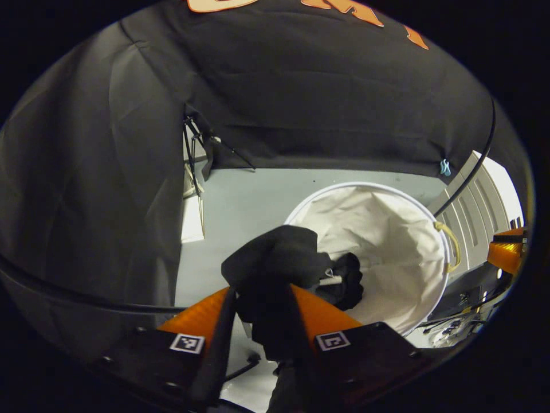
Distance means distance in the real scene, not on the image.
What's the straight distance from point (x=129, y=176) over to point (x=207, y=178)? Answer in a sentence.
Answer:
The distance is about 53.6 centimetres.
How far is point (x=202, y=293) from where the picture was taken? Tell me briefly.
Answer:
Estimated at 70.6 centimetres.
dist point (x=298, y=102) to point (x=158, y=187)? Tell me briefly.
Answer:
About 77.1 centimetres apart.
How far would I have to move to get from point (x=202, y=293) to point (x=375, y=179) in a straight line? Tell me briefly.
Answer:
Roughly 117.7 centimetres.
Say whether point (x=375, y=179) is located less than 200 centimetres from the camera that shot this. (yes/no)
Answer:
yes
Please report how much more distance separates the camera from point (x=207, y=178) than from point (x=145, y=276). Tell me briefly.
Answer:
47.5 centimetres more distance.
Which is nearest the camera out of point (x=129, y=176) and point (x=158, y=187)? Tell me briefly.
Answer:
Point (x=129, y=176), it seems.
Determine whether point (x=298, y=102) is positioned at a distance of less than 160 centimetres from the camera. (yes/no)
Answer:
yes
